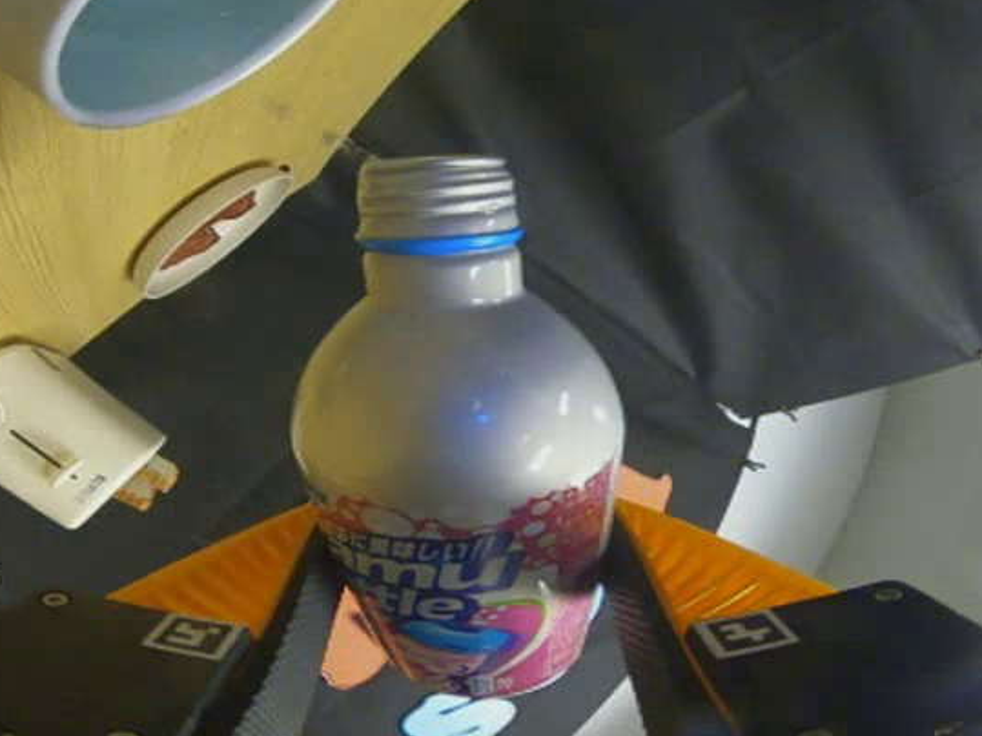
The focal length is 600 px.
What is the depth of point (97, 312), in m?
0.53
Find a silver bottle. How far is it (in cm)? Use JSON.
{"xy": [458, 418], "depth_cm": 9.4}
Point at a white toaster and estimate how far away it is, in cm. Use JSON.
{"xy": [48, 434], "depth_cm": 38.7}
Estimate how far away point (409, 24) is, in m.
0.52
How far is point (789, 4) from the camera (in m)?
0.56
